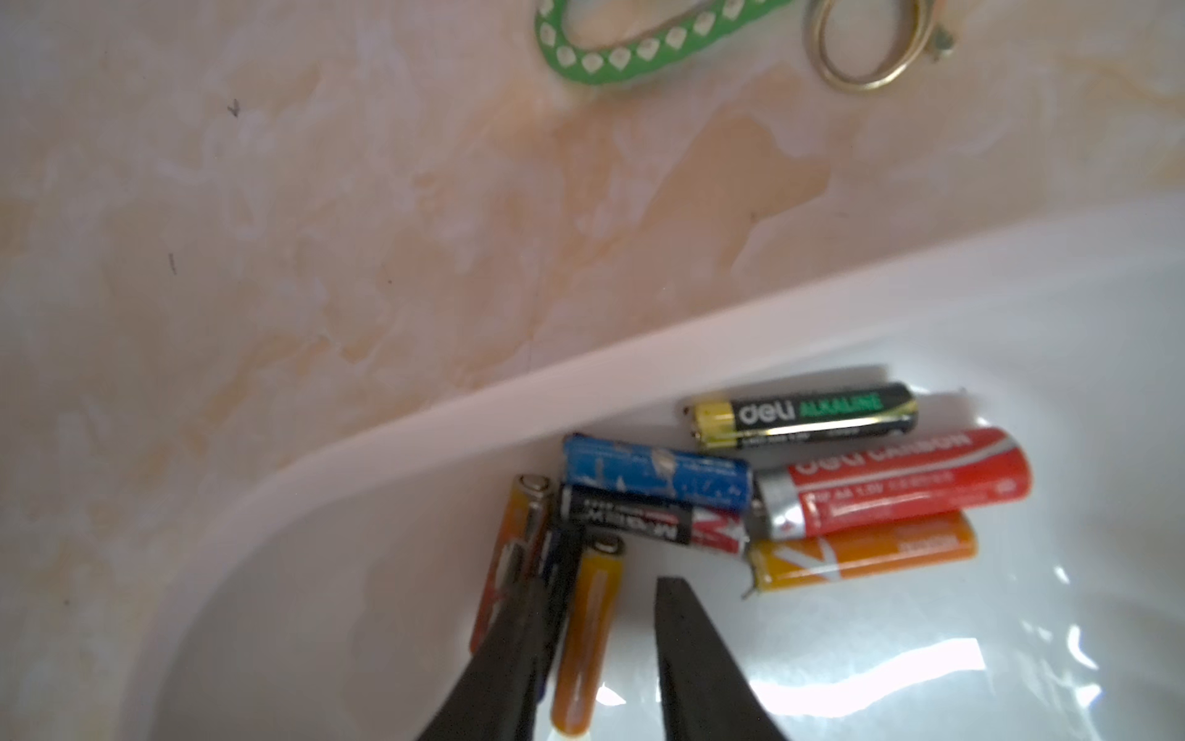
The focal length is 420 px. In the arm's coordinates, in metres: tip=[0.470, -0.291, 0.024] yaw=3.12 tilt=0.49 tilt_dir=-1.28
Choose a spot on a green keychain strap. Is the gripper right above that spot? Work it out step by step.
Green keychain strap: at (636, 57)
Spot straight below the gripper: (598, 601)
Error right in the picture ~ 0.008 m
Error up in the picture ~ 0.117 m
Picture right, in the arm's axes = (cos(yaw), sin(yaw)) = (cos(3.12), sin(3.12)) = (-1.000, 0.022)
Picture up, in the arm's axes = (-sin(yaw), cos(yaw)) = (-0.022, -1.000)
Move = error right * picture right + error up * picture up = 0.008 * (-1.000, 0.022) + 0.117 * (-0.022, -1.000) = (-0.011, -0.117) m
Target = tip + move = (0.470, -0.291) + (-0.011, -0.117) = (0.459, -0.408) m
Length of the move = sqrt((-0.011)**2 + (-0.117)**2) = 0.118 m
Lined up (within 0.02 m)? 0.118 >= 0.02, so no
